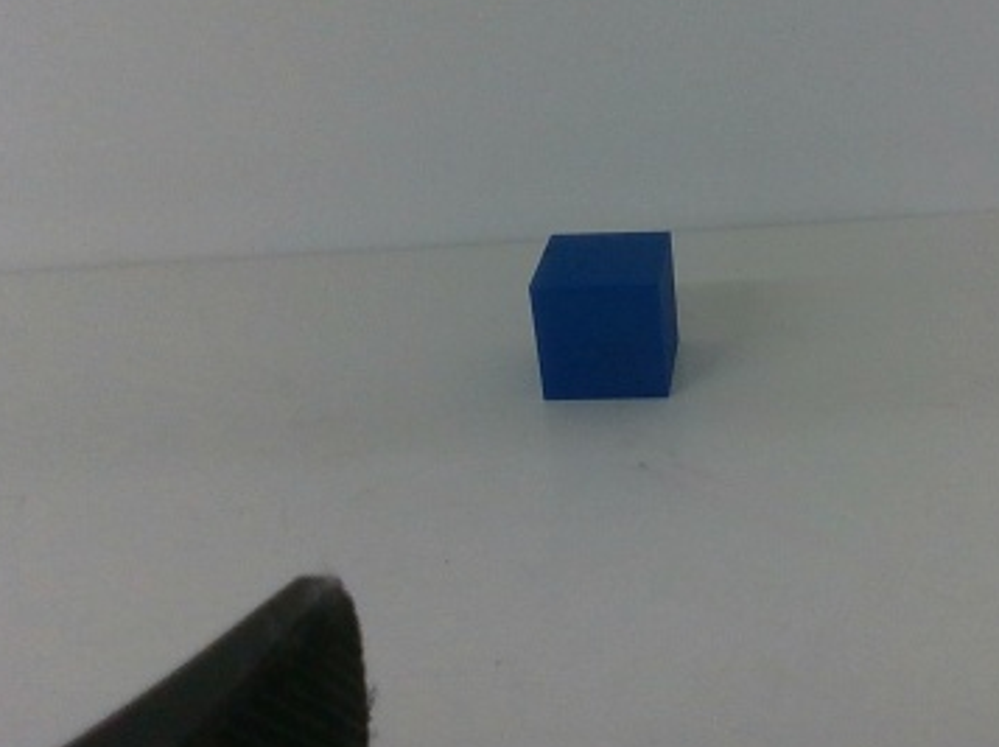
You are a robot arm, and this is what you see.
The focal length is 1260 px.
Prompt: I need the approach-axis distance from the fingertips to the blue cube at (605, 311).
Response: Approx. 34.6 cm

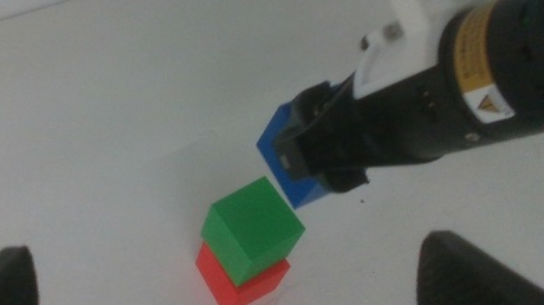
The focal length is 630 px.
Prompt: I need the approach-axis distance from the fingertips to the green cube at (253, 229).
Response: Approx. 26.7 cm

